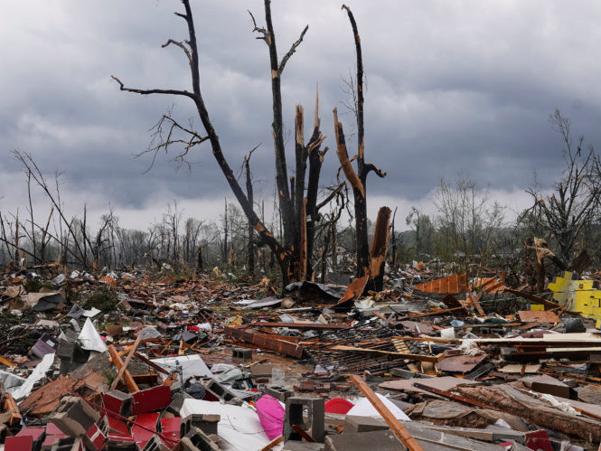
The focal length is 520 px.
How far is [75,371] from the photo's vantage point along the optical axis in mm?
6443

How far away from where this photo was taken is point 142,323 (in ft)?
35.8

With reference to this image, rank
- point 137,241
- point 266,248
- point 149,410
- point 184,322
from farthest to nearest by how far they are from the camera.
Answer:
point 137,241
point 266,248
point 184,322
point 149,410

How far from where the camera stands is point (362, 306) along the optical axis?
12.4 metres

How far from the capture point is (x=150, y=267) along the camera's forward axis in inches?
895

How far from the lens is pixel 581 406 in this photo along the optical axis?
516 centimetres

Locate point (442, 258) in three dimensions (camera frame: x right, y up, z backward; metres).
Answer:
(4.66, -1.11, -17.17)

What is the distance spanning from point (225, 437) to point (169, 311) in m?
8.54

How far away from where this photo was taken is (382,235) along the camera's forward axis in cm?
1516

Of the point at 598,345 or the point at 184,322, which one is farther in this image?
the point at 184,322

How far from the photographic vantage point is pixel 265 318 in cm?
1161

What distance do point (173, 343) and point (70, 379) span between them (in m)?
3.65

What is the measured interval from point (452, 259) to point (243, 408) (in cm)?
1242

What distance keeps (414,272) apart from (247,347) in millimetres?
14560

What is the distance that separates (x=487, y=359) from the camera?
24.5 ft

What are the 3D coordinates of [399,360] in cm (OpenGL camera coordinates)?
(154, -210, -809)

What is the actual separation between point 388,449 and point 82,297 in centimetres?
992

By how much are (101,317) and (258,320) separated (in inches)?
126

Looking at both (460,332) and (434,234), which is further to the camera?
(434,234)

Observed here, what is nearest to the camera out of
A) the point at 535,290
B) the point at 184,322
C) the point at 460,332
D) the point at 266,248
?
the point at 460,332

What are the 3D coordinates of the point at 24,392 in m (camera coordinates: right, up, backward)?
(-3.19, -1.94, -5.97)

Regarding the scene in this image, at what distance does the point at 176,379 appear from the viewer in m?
6.06
